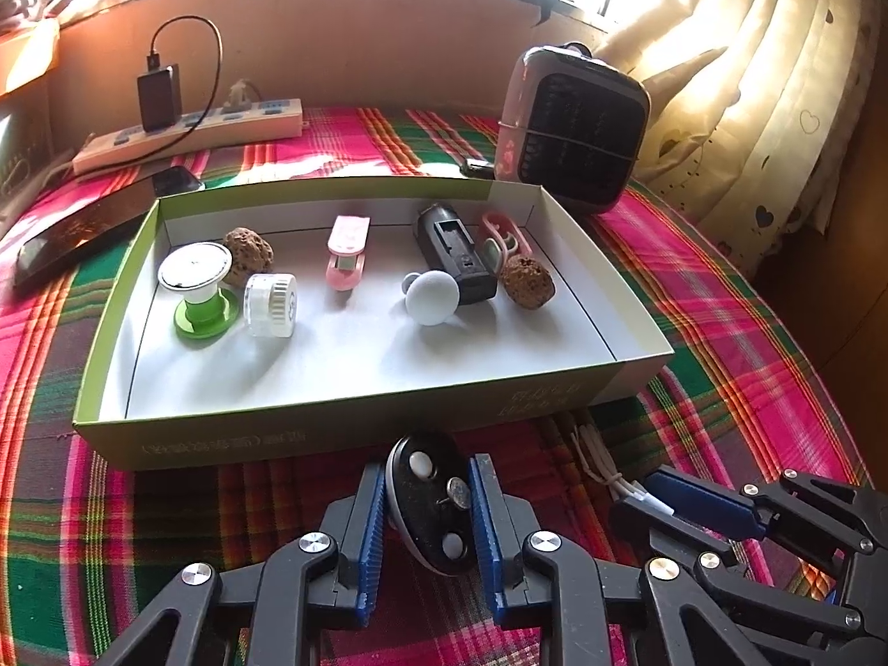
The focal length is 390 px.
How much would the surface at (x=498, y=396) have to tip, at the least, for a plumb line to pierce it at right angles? 89°
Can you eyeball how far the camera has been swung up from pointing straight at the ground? 45°
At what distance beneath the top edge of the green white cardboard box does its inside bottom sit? 1.4 inches
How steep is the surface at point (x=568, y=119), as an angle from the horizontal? 83°
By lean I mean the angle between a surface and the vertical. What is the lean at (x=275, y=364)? 89°
